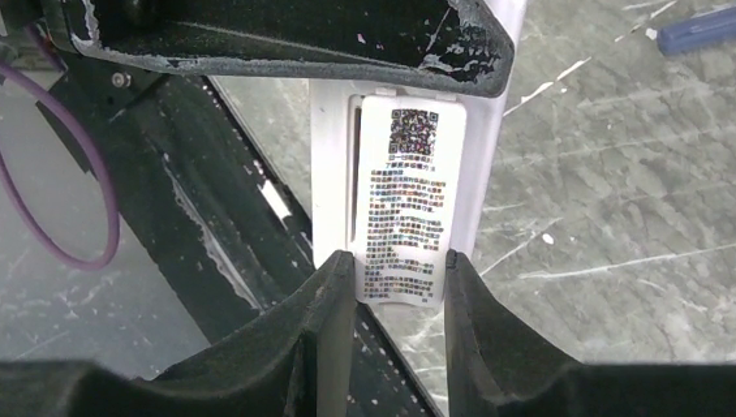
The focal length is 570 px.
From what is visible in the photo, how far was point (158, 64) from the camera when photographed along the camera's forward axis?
114 millimetres

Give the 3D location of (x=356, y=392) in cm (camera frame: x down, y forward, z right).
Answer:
(13.7, 42.8, -0.8)

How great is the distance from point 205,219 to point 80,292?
0.437ft

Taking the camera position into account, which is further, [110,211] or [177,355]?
[177,355]

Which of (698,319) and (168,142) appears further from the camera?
(168,142)

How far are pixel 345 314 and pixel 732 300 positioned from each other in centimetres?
32.5

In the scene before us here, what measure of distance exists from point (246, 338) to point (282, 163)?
0.326 metres

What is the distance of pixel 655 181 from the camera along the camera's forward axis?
33.9 centimetres

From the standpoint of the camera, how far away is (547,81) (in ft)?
1.135

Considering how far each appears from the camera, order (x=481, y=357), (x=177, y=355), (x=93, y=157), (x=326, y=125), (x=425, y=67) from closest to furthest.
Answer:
(x=481, y=357)
(x=425, y=67)
(x=326, y=125)
(x=93, y=157)
(x=177, y=355)

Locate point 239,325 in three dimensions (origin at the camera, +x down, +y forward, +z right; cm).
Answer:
(8.7, 43.9, -9.6)

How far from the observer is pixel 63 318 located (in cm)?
48.8

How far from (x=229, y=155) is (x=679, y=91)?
0.304m

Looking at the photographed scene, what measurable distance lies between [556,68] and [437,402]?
9.77 inches

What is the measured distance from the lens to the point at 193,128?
16.55 inches

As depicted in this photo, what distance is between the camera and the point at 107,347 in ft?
1.579

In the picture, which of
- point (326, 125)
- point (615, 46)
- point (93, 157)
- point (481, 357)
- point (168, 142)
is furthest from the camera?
point (168, 142)

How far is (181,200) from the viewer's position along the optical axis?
1.420ft

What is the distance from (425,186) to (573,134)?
24.6 centimetres

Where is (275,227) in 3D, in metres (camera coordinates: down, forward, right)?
(0.013, 0.420, -0.066)

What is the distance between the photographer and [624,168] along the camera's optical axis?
0.343 m

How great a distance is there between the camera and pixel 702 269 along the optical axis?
0.342m

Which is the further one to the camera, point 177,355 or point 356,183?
point 177,355
